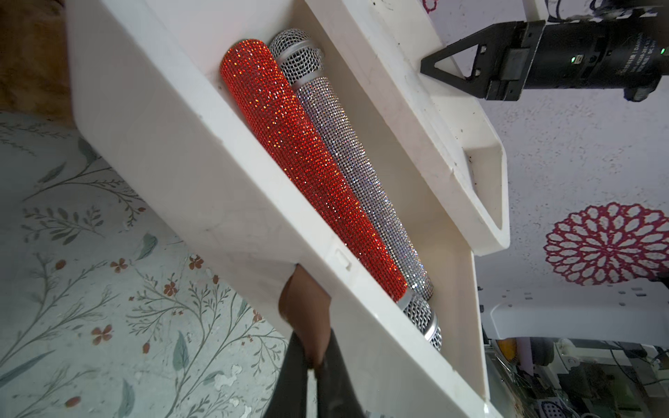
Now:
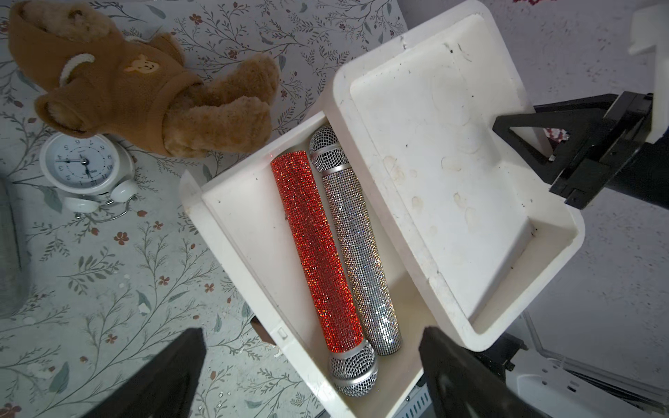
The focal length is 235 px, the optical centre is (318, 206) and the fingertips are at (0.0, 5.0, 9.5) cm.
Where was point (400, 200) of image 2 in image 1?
[407, 85]
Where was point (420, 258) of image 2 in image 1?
[439, 148]
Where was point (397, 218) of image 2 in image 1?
[409, 102]
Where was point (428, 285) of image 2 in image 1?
[452, 179]
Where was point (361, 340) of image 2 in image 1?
[405, 284]
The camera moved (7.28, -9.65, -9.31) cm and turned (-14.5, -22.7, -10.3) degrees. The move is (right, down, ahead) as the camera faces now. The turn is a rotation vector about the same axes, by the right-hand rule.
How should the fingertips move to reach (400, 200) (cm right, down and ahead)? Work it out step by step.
Same point in image 1: (407, 85)
Lens distortion: small
Corrected for the turn = (407, 85) rotated by (14.5, 22.7, 10.3) degrees = (628, -29)
Shift in y = -29 - 200 = -229 px
Pixels from centre = -29 - 206 = -235 px
Depth = (focal length × move down - pixels from centre × move ahead) / shift = (235 × (-9.65) - (-235) × (-9.31)) / (-229) = (-2267.75 - 2187.85) / (-229) = -4455.6 / (-229) = 19.5 cm
Right of the camera = (x - centre x) × depth / focal length = (400 - 318) × 19.5 / 235 = 6.8 cm
Down from the camera = (y - centre y) × depth / focal length = (200 - 206) × 19.5 / 235 = -0.5 cm
From the fingertips = (right, down, depth) - fingertips = (6.8, -0.5, 19.5) - (0.0, 5.0, 9.5) = (6.8, -5.5, 10.0) cm
Is that point where the fingertips would close? no
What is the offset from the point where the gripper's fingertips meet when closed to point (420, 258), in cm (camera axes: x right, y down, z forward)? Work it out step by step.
Same point in image 1: (439, 148)
Lens distortion: small
Corrected for the turn = (439, 148) rotated by (14.5, 22.7, 10.3) degrees = (649, 85)
Shift in x = 649 - 420 = 229 px
Pixels from centre = 649 - 318 = 331 px
Depth = (focal length × move right - pixels from centre × move ahead) / shift = (235 × 7.28 - 331 × (-9.31)) / 229 = (1710.8 - (-3081.61)) / 229 = 4792.41 / 229 = 20.9 cm
Right of the camera ≈ 9.1 cm
Down from the camera ≈ 4.3 cm
From the fingertips = (right, down, depth) - fingertips = (9.1, 4.3, 20.9) - (0.0, 5.0, 9.5) = (9.1, -0.7, 11.4) cm
Is that point where the fingertips would close? no
